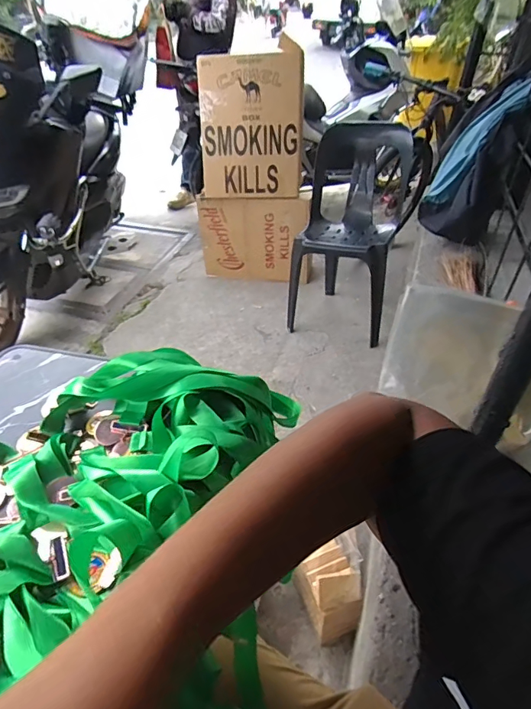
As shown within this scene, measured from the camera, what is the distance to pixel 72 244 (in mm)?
1734

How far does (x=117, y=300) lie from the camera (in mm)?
2253

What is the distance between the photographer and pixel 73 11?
6.857 ft

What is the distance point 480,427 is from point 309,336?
3.987 feet

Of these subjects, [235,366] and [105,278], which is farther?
[105,278]

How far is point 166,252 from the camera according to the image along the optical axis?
8.738 ft

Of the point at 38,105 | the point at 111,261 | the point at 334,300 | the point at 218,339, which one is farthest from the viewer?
the point at 111,261

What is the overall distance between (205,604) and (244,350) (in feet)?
5.302

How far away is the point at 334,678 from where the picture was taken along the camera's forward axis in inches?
36.45

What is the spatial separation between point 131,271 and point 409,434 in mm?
2477

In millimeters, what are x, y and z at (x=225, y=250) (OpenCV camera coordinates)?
(-205, -523, 2192)

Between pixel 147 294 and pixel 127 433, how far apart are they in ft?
6.101

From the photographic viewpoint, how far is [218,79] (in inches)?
71.90

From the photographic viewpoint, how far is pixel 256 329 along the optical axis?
1.878 meters

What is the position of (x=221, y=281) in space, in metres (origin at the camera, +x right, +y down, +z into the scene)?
(-0.229, -0.379, 2.274)

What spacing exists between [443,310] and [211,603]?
0.514 meters

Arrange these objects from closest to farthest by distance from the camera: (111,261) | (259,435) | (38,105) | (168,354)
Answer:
(259,435)
(168,354)
(38,105)
(111,261)

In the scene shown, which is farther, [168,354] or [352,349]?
[352,349]

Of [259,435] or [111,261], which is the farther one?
[111,261]

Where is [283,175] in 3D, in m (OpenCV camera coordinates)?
(0.078, -0.808, 1.980)

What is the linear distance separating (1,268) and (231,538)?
1.766m

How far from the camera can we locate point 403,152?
5.643ft

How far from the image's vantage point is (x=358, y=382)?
158.6 cm
